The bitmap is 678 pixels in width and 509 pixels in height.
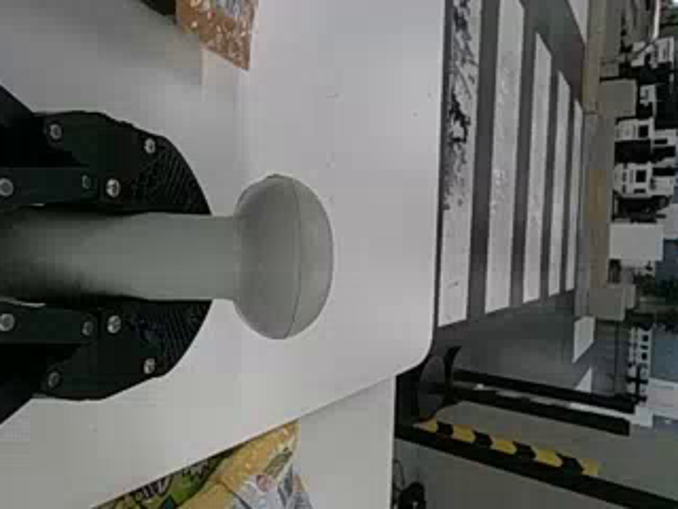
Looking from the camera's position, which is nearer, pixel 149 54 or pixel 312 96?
pixel 149 54

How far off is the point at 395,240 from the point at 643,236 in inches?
333.84

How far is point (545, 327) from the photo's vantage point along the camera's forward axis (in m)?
4.495

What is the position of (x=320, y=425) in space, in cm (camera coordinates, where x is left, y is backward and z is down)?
(1.8, -46.3, 17.2)

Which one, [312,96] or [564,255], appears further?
[564,255]

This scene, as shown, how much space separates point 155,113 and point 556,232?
5.019 meters

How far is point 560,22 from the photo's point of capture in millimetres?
4428

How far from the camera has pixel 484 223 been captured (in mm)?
2908

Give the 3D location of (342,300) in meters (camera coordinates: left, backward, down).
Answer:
(-0.003, -0.420, 0.041)

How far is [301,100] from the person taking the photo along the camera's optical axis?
1.201 ft

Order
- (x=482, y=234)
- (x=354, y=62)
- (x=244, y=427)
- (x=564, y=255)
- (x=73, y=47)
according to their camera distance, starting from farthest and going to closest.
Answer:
(x=564, y=255) → (x=482, y=234) → (x=354, y=62) → (x=244, y=427) → (x=73, y=47)

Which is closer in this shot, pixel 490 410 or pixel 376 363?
pixel 376 363

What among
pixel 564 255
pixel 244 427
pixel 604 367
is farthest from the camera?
pixel 604 367

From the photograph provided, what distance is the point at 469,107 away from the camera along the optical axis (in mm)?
2614

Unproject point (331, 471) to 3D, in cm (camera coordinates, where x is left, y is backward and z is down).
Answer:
(0.8, -48.2, 22.8)

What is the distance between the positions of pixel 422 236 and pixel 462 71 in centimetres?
228.3

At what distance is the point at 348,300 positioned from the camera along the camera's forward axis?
42.8cm

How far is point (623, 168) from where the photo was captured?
7.747m

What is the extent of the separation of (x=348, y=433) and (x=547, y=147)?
4.310 meters

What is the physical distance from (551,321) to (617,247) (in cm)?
380.1

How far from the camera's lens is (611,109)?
18.901 ft

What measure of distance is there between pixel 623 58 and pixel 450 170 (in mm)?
4875

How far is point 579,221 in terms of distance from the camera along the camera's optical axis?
226.95 inches
